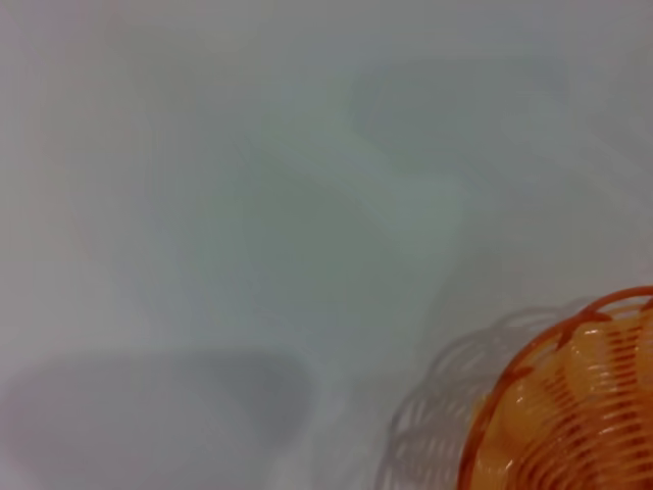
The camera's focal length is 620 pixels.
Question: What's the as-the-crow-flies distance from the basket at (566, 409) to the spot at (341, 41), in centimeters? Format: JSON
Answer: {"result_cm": 19.1}

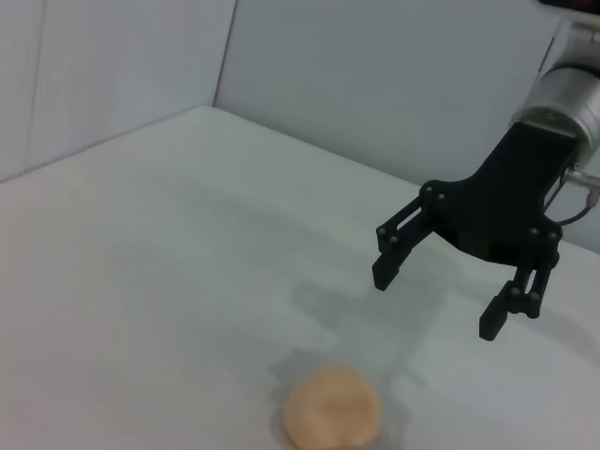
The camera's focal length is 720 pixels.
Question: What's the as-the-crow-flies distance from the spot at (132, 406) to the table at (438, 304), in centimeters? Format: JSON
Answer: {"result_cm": 32.8}

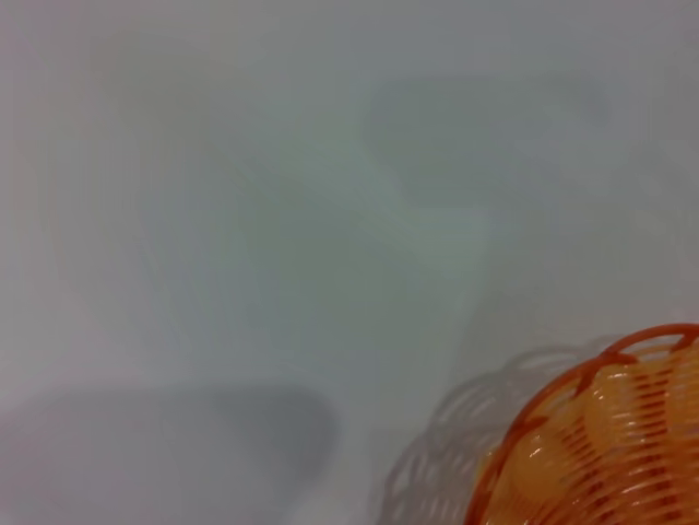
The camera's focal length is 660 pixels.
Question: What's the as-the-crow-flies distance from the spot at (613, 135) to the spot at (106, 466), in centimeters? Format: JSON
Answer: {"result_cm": 23.4}

